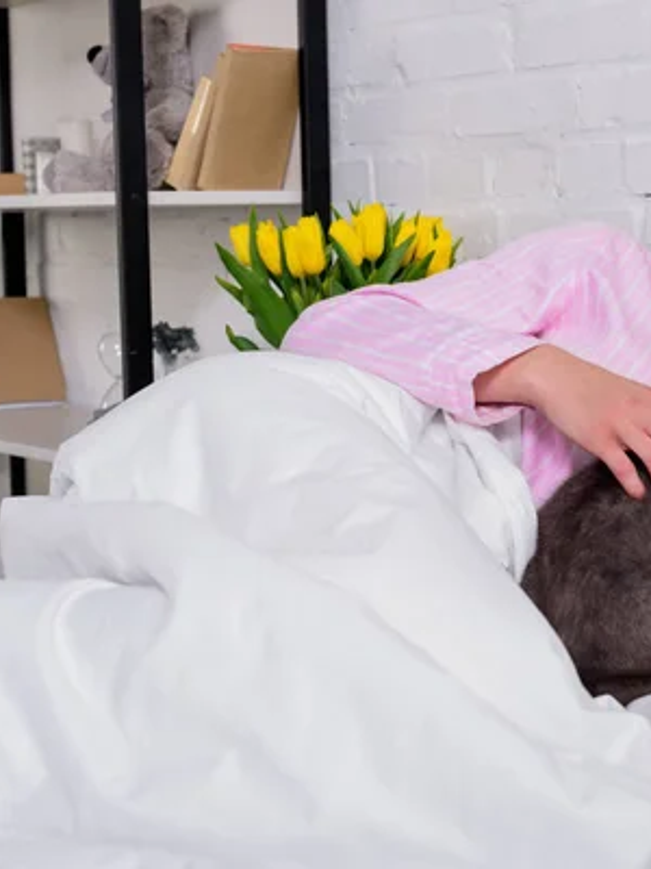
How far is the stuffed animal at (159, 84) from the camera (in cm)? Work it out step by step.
Edges: (164, 4), (100, 191)
Real size ≈ 35.3 cm
Size in the image = √((164 − 100)² + (191 − 4)²) = 198 px
Focal length ≈ 1370 px
Depth = focal length × real size / size in the image = 1370 × 35.3 / 198 = 244.2 cm
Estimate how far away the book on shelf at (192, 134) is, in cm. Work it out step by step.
Edges: (201, 77), (178, 190)
Real size ≈ 19.5 cm
Size in the image = √((201 − 178)² + (190 − 77)²) = 115 px
Depth = focal length × real size / size in the image = 1370 × 19.5 / 115 = 232.3 cm
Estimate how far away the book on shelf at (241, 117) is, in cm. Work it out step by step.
Edges: (263, 46), (238, 190)
Real size ≈ 25.0 cm
Size in the image = √((263 − 238)² + (190 − 46)²) = 146 px
Depth = focal length × real size / size in the image = 1370 × 25.0 / 146 = 234.6 cm
